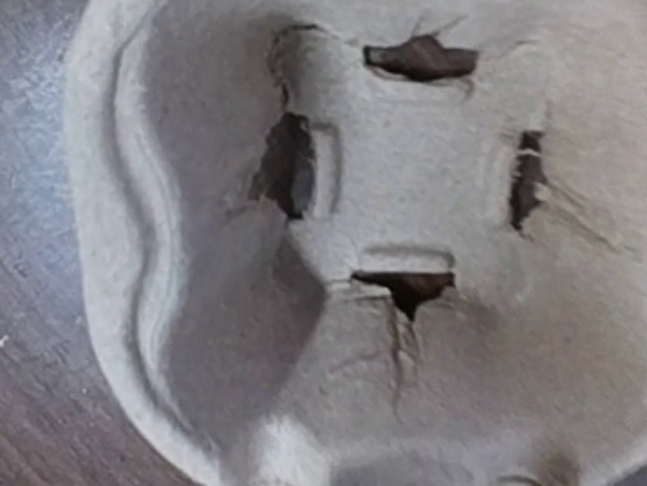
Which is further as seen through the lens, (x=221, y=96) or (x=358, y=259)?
(x=358, y=259)

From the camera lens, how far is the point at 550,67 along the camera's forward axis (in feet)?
0.369

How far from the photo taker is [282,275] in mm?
127

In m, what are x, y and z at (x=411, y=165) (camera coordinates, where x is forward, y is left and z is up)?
(0.121, -0.017, 0.016)

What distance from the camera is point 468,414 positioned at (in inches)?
4.17

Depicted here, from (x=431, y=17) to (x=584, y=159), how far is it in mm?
41

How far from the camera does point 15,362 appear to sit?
0.490 feet

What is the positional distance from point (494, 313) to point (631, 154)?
5.1 cm

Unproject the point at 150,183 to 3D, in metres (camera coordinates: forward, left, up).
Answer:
(0.083, 0.024, 0.008)

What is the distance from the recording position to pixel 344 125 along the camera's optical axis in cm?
11.8

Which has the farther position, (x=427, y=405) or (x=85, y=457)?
(x=85, y=457)

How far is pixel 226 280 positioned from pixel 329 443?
33 millimetres

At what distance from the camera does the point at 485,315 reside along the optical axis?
129 millimetres

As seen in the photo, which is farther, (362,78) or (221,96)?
(362,78)

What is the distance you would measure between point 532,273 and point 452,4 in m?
0.068

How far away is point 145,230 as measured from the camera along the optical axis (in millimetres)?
86

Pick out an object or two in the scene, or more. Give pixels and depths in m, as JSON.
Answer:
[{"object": "cup carrier", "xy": [423, 199], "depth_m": 0.124}]

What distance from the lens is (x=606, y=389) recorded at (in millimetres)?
102
